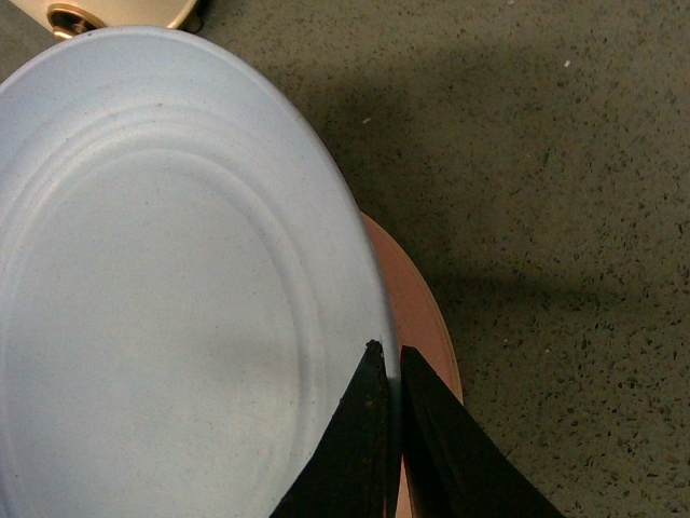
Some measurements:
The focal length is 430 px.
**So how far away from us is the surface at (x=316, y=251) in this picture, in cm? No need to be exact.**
Looking through the camera, the surface at (x=316, y=251) is about 12cm away.

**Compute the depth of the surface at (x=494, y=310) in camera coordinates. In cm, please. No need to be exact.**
The range from the camera to the surface at (x=494, y=310) is 19cm.

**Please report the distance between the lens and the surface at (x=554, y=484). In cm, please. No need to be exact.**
The range from the camera to the surface at (x=554, y=484) is 17cm.

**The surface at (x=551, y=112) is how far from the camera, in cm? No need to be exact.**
The surface at (x=551, y=112) has a depth from the camera of 20cm.

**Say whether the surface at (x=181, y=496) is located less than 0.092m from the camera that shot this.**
No.

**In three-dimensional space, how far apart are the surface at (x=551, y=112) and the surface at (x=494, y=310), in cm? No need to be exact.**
Measured in 3D, the distance from the surface at (x=551, y=112) to the surface at (x=494, y=310) is 10cm.

